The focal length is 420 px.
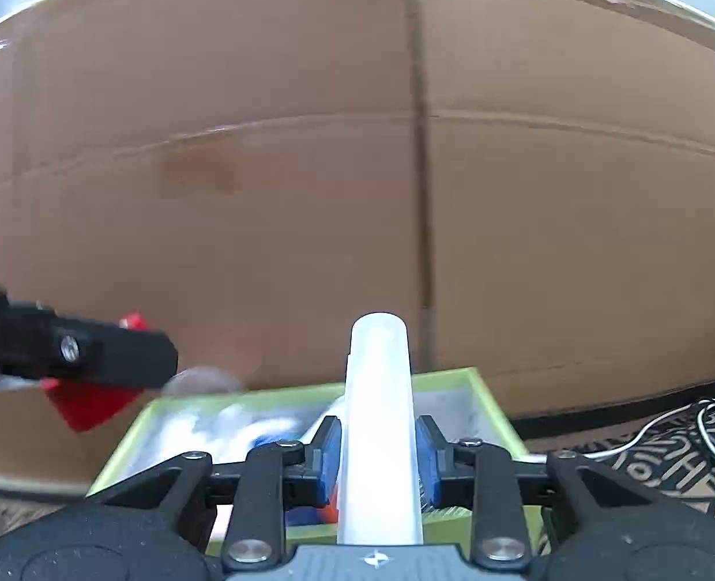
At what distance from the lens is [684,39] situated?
0.31m

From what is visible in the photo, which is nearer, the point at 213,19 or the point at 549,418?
the point at 213,19

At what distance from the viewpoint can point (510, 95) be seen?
316mm

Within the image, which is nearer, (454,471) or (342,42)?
(454,471)

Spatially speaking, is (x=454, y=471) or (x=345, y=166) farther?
(x=345, y=166)

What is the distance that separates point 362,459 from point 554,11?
39.9 cm

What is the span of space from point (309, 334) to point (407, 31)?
262 millimetres

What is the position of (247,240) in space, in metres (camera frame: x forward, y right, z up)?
(0.326, -0.086, 0.040)

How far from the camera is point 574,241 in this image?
1.149 feet

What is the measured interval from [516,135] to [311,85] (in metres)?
0.17

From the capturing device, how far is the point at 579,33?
305 mm

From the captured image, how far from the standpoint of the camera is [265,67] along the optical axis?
0.29m

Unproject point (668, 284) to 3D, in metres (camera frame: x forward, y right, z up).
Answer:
(0.370, 0.331, 0.013)

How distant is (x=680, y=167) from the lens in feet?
1.11

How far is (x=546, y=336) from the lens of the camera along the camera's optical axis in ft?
1.22

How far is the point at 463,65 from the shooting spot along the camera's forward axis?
1.009 feet

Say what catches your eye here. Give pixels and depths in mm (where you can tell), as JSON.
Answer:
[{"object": "red roll", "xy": [87, 404]}, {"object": "translucent white tube", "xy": [379, 422], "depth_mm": 117}, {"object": "lime-green bin", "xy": [474, 387], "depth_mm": 320}, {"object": "big cardboard box", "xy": [324, 191], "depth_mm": 324}]

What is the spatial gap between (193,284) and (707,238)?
52.9 centimetres
